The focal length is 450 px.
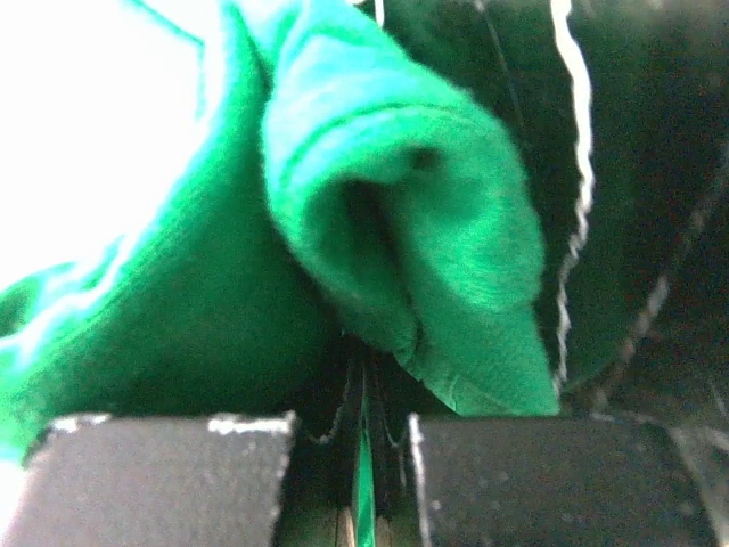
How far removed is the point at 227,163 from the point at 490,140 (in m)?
0.035

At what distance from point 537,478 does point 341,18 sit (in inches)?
2.38

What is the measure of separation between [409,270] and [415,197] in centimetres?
1.4

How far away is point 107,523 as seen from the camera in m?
0.029

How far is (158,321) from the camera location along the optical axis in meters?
0.062

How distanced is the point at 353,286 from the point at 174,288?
0.088 ft

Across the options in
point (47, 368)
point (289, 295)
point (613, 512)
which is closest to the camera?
point (613, 512)

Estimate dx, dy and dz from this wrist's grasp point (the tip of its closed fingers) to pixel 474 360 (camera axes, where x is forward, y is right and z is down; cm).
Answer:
(-7.6, 1.9, -0.6)

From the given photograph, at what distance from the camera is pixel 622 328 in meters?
0.055

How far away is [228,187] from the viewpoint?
62 millimetres

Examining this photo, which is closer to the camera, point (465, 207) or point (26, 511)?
point (26, 511)

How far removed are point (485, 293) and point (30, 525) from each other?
0.054 meters

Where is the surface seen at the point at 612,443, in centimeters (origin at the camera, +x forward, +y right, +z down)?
(3.3, 1.8, 1.2)

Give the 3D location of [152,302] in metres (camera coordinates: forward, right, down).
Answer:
(0.060, -0.029, 0.003)

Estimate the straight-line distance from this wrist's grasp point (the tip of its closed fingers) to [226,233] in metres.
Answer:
0.091

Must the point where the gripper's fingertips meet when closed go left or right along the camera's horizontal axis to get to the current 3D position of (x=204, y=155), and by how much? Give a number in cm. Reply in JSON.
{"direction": "left", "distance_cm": 2.0}

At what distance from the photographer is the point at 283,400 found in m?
0.087

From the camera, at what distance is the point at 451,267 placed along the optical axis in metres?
0.064

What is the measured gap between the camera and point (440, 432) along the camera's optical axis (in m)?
0.033

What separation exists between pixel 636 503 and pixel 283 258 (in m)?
0.059

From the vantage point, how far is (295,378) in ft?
0.297

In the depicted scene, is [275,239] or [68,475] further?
[275,239]

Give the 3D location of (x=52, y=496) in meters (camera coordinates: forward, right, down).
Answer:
(0.030, -0.022, 0.015)

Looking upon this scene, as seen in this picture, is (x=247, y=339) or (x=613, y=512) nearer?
(x=613, y=512)

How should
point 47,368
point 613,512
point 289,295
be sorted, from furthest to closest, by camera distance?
point 289,295
point 47,368
point 613,512

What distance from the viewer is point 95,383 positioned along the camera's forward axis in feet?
0.201
